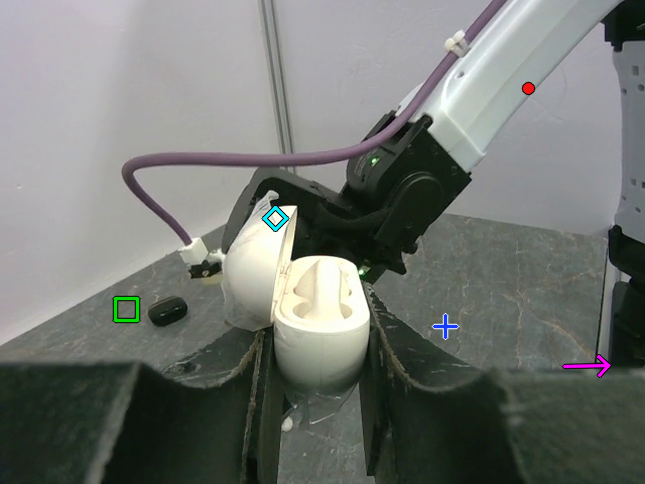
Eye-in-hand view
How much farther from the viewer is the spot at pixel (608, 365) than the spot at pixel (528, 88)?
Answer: about 0.165m
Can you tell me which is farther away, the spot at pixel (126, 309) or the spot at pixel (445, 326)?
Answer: the spot at pixel (126, 309)
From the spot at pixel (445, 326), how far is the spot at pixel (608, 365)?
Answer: about 0.178m
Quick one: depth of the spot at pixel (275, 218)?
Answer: about 0.115m
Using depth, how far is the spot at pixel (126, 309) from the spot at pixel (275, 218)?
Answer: about 0.594m
